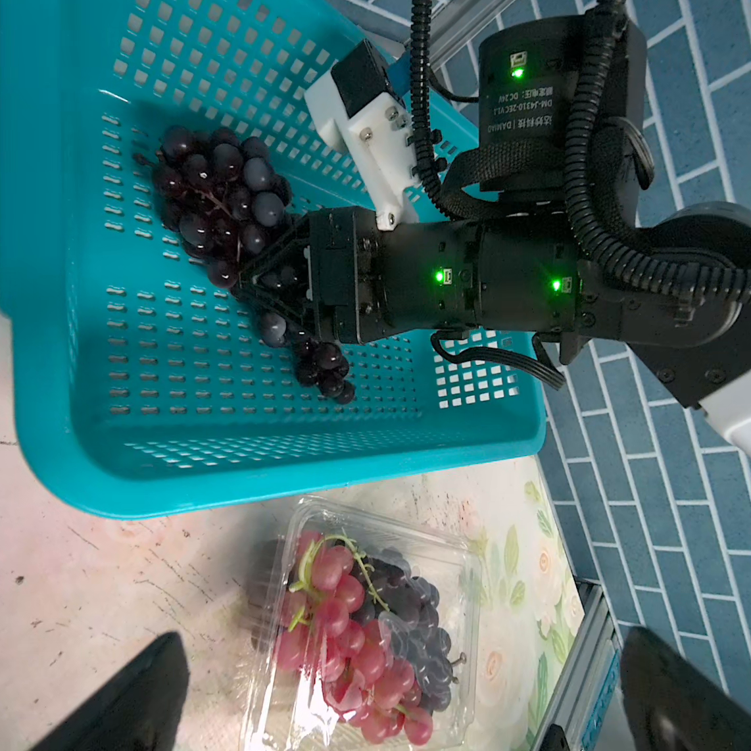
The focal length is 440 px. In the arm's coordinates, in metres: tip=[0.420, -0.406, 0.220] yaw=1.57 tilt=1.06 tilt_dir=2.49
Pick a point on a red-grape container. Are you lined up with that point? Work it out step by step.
Red-grape container: pixel (388, 675)
Going straight down, the gripper lands at: (113, 573)
Gap right in the picture ≈ 0.136 m
Gap up in the picture ≈ -0.058 m
Picture right, in the arm's axes = (cos(yaw), sin(yaw)) = (cos(1.57), sin(1.57)) = (0.001, 1.000)
Picture up, in the arm's axes = (-sin(yaw), cos(yaw)) = (-1.000, 0.001)
Move = gap right × picture right + gap up × picture up = 0.136 × (0.001, 1.000) + (-0.058) × (-1.000, 0.001) = (0.058, 0.136) m
Target = tip + move = (0.420, -0.406) + (0.058, 0.136) = (0.478, -0.270) m
Distance to move = √(0.058² + 0.136²) = 0.148 m
Lined up (within 0.02 m)? 0.148 ≥ 0.02, so no
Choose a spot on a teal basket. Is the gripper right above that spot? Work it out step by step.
Teal basket: pixel (165, 417)
Going straight down, the gripper lands at: (113, 573)
Gap right in the picture ≈ 0.012 m
Gap up in the picture ≈ 0.077 m
Picture right, in the arm's axes = (cos(yaw), sin(yaw)) = (cos(1.57), sin(1.57)) = (0.001, 1.000)
Picture up, in the arm's axes = (-sin(yaw), cos(yaw)) = (-1.000, 0.001)
Move = gap right × picture right + gap up × picture up = 0.012 × (0.001, 1.000) + 0.077 × (-1.000, 0.001) = (-0.077, 0.012) m
Target = tip + move = (0.420, -0.406) + (-0.077, 0.012) = (0.343, -0.394) m
Distance to move = √((-0.077)² + 0.012²) = 0.078 m
Lined up (within 0.02 m)? 0.078 ≥ 0.02, so no
